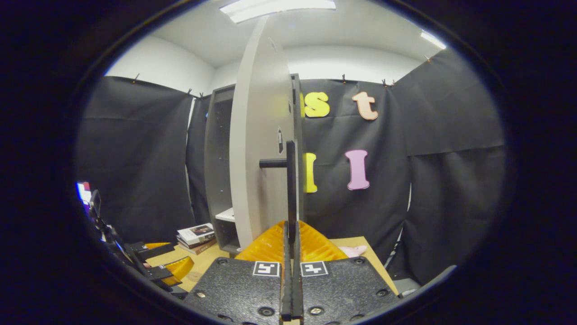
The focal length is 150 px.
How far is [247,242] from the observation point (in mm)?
111

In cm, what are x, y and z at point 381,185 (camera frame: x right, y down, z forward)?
(65.5, 16.1, 88.1)

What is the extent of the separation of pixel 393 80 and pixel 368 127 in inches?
24.01

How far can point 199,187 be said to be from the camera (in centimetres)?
106.5

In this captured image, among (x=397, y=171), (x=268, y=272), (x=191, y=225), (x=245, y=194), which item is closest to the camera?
(x=268, y=272)

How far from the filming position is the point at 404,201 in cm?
81.7

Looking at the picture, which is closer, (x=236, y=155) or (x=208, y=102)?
(x=236, y=155)

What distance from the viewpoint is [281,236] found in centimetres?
10.8

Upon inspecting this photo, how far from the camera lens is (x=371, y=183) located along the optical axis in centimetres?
90.3

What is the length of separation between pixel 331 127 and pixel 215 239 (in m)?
1.168

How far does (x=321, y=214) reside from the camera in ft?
3.207

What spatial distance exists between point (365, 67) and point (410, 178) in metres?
1.182

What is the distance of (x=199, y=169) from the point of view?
3.516 ft

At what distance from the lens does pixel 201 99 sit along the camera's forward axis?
1.131m

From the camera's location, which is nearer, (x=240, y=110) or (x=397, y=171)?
(x=240, y=110)

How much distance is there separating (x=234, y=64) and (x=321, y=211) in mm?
2158

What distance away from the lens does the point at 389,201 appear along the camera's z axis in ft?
2.816

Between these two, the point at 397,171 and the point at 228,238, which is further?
the point at 397,171

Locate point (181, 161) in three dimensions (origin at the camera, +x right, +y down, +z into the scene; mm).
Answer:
(-932, -44, 993)

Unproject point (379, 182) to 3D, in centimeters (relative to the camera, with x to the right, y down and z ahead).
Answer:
(64.2, 13.5, 88.5)

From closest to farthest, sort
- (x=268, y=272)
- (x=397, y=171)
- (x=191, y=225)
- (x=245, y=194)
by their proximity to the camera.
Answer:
(x=268, y=272) → (x=245, y=194) → (x=397, y=171) → (x=191, y=225)

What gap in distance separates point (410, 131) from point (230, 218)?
1.241m
